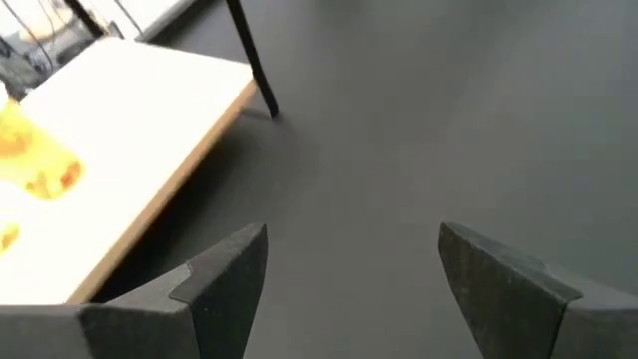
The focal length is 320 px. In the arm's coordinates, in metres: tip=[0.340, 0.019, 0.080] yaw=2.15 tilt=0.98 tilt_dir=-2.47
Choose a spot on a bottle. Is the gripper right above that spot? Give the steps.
Bottle: pixel (41, 166)
Going straight down, the gripper lands at: (361, 309)
Gap right in the picture ≈ -0.189 m
Gap up in the picture ≈ 0.075 m
Picture right, in the arm's axes = (cos(yaw), sin(yaw)) = (cos(2.15), sin(2.15)) = (-0.547, 0.837)
Picture up, in the arm's axes = (-sin(yaw), cos(yaw)) = (-0.837, -0.547)
Move = gap right × picture right + gap up × picture up = -0.189 × (-0.547, 0.837) + 0.075 × (-0.837, -0.547) = (0.041, -0.199) m
Target = tip + move = (0.340, 0.019) + (0.041, -0.199) = (0.381, -0.180) m
Distance to move = √(0.041² + (-0.199)²) = 0.203 m
Lined up (within 0.02 m)? 0.203 ≥ 0.02, so no
